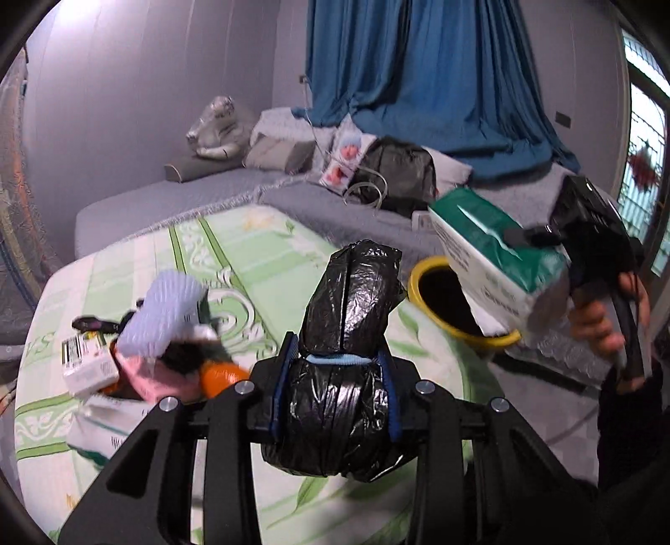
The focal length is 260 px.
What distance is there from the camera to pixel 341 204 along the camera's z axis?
113.5 centimetres

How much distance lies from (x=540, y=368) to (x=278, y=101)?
2.832 m

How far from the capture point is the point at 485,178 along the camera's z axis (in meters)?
1.137

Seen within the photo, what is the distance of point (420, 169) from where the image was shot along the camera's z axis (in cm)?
111.7

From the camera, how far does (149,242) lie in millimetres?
495

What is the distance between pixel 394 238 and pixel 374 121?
3.097 ft

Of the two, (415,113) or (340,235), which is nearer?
(340,235)

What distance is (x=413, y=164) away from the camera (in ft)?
3.770

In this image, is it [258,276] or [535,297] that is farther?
[258,276]

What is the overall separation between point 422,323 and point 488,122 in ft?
5.128

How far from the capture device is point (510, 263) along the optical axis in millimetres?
154

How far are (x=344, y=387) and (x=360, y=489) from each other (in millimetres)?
167

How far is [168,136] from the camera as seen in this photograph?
1.429 m

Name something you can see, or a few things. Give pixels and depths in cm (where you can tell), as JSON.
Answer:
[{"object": "grey quilted bed", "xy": [218, 189], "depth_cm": 129.5}, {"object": "plush tiger", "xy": [214, 130], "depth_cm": 154.3}, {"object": "window", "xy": [643, 168]}]

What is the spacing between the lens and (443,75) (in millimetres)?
1199

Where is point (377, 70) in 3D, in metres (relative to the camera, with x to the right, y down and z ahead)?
(0.310, -1.480, 1.443)

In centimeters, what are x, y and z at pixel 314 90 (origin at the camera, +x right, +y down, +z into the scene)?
(-16.1, -141.8, 164.4)
